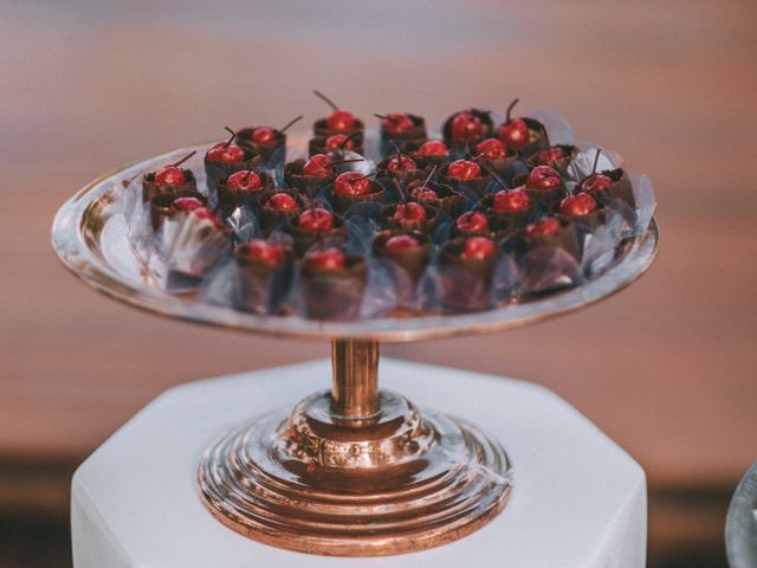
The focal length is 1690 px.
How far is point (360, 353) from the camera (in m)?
0.985
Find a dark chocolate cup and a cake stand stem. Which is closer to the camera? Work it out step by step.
Dark chocolate cup: pixel (465, 278), depth ~ 86.4 cm
Cake stand stem: pixel (355, 379), depth ~ 99.4 cm
Compare the depths: 86.4 < 99.4
Closer: dark chocolate cup
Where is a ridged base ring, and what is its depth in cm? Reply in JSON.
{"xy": [355, 479], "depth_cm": 96.2}
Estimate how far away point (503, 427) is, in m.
1.074
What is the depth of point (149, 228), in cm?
93.1
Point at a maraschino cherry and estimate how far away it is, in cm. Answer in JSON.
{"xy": [513, 130], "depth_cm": 105.1}
